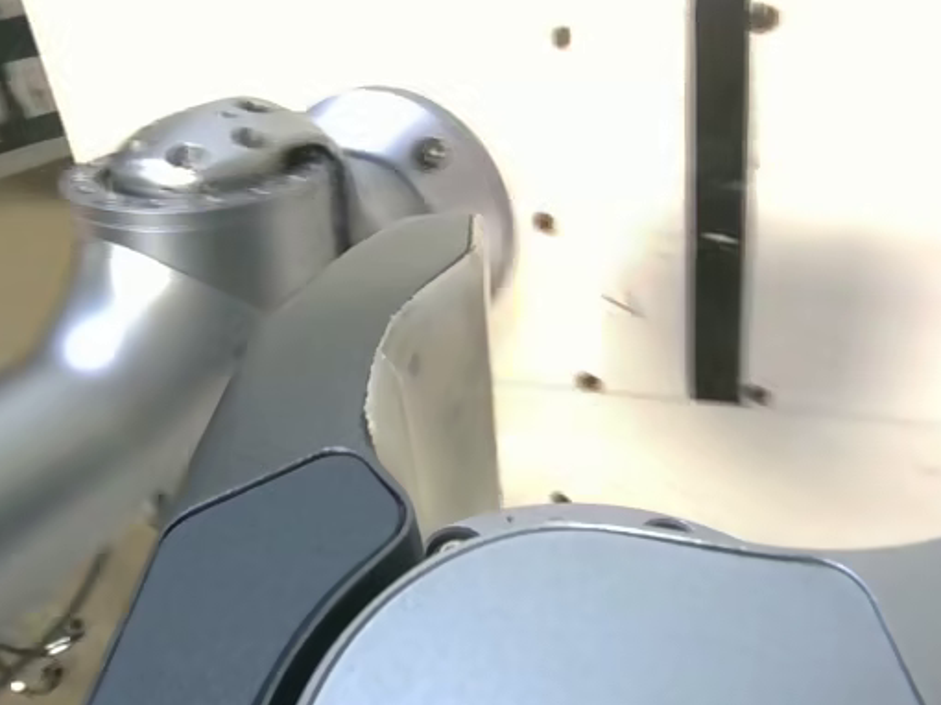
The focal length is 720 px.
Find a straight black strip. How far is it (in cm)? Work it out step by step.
Location: (718, 15)
Edges: (689, 196), (746, 196)
Apparent size = 746 - 689 = 57 px
Actual size ~ 1.9 cm
Distance = focal length * actual size / apparent size = 720 * 1.9 / 57 = 24.0 cm
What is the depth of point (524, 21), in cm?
24.3
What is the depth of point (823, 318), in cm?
25.2
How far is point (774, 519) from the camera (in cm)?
29.4
